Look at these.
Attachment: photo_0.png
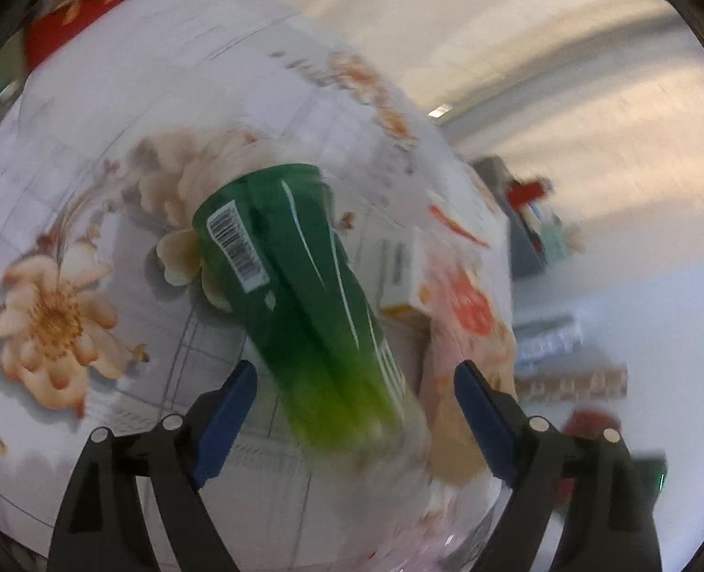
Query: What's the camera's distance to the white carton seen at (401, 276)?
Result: 0.220 metres.
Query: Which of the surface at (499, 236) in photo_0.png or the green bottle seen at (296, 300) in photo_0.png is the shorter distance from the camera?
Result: The green bottle seen at (296, 300) in photo_0.png.
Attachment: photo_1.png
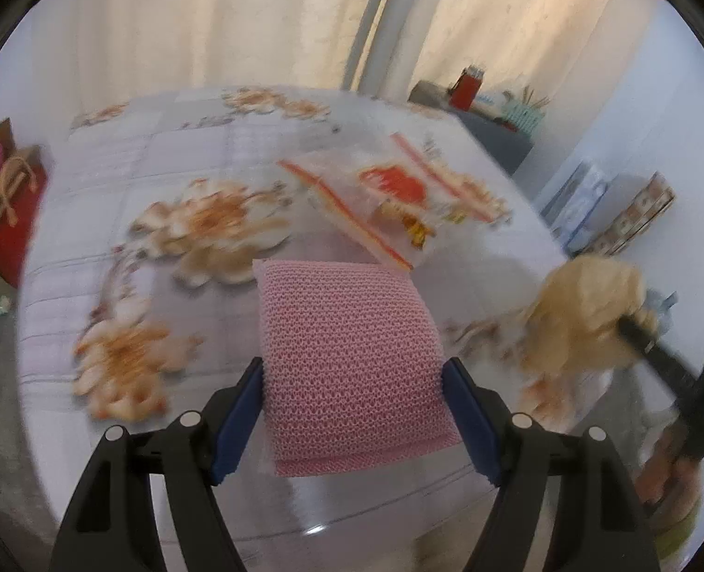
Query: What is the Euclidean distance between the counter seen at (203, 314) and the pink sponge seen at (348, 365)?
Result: 0.110 metres.
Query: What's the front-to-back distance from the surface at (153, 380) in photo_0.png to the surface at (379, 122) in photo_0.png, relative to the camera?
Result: 0.181 metres.
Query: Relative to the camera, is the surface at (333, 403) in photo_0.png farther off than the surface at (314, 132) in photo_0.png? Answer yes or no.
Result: No.
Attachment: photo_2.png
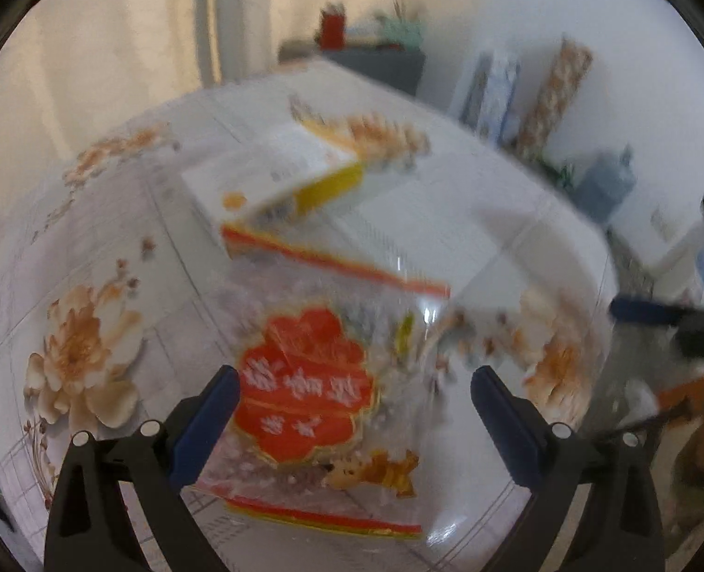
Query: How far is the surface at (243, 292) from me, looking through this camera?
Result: 0.156 metres.
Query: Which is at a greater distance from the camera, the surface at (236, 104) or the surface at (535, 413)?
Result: The surface at (236, 104).
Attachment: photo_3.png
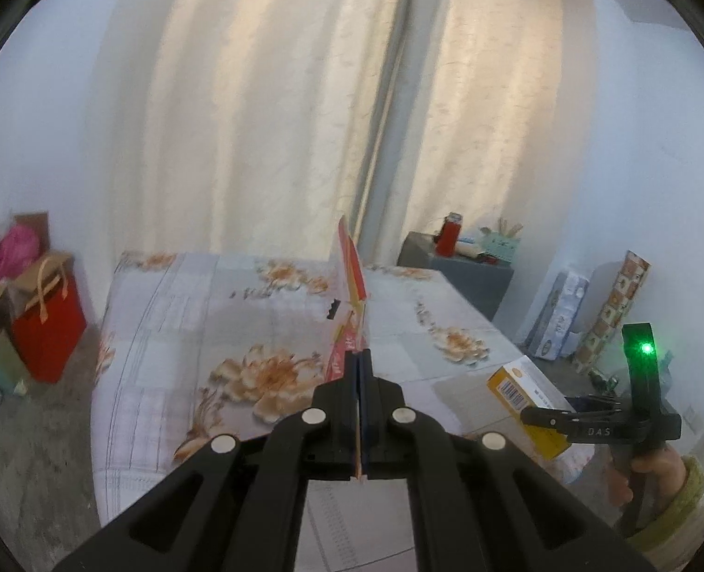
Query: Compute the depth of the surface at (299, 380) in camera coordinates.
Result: 0.318 metres.
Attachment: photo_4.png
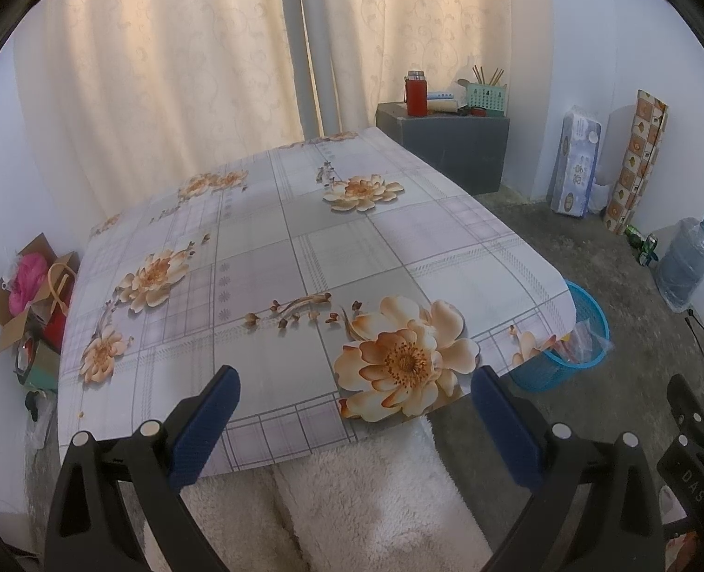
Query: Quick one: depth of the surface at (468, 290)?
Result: 0.250 metres.
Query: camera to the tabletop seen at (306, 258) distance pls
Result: 0.304 metres.
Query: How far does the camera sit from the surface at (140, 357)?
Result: 0.230 metres.
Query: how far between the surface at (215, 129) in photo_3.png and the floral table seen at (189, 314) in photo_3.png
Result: 0.801 metres.
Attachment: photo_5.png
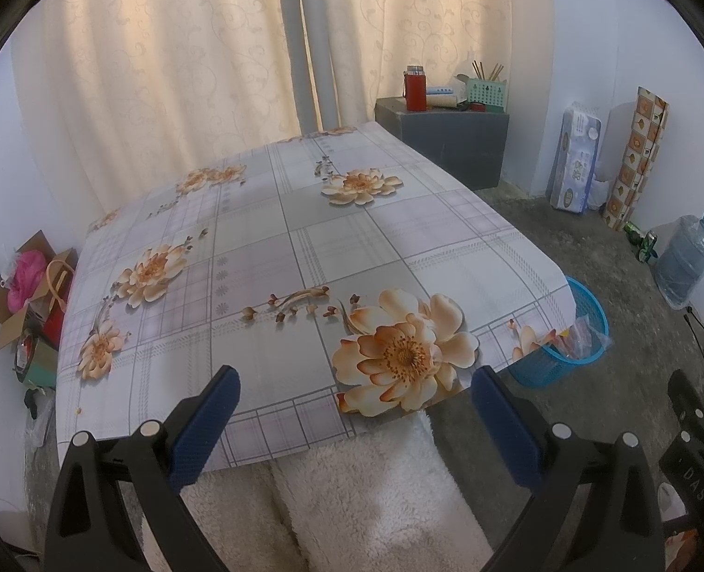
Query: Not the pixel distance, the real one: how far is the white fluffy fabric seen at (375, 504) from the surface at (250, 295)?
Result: 0.213 metres.
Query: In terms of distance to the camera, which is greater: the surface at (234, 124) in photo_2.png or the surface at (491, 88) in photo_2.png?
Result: The surface at (491, 88) in photo_2.png.
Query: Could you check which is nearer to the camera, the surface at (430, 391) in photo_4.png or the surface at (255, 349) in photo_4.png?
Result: The surface at (430, 391) in photo_4.png.
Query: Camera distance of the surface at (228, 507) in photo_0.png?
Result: 0.113 metres.
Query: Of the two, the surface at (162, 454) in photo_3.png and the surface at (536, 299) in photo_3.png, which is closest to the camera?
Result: The surface at (162, 454) in photo_3.png.
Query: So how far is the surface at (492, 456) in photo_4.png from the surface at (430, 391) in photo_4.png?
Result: 0.482 metres.
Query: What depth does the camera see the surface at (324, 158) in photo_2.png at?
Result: 0.179 metres.
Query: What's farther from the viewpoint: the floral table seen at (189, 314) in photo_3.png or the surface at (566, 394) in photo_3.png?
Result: The surface at (566, 394) in photo_3.png.
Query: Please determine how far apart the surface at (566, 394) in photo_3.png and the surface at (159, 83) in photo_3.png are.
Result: 2.220 metres.
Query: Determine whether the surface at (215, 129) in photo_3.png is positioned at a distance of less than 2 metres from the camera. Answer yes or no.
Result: Yes.
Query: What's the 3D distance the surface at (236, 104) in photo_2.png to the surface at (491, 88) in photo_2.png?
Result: 1.209 metres.
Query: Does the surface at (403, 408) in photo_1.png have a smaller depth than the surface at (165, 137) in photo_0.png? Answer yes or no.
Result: Yes.
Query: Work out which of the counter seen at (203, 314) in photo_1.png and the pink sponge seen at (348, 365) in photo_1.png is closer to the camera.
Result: The pink sponge.
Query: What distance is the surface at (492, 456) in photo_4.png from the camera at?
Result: 0.488 metres.
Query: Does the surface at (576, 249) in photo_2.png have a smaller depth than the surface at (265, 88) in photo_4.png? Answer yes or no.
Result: Yes.
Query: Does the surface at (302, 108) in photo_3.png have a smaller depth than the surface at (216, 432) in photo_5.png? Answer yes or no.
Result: No.
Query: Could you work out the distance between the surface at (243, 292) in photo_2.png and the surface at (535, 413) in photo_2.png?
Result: 0.153 metres.
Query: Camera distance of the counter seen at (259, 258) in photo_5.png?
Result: 0.303 metres.
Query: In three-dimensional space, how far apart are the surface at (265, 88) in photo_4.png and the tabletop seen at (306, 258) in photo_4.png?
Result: 0.924 metres.
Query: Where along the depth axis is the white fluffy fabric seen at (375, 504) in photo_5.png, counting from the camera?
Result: 0.149 metres.
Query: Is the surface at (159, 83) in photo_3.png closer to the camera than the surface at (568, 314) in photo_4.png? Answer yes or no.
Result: No.
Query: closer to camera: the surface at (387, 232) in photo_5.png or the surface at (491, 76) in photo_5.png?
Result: The surface at (387, 232) in photo_5.png.
